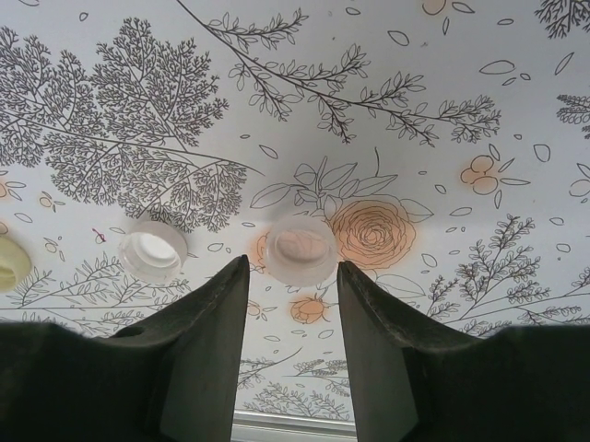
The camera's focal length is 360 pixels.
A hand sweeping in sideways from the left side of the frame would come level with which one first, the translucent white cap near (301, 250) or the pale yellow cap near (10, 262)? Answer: the pale yellow cap
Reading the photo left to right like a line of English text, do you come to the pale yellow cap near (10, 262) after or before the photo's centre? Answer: before
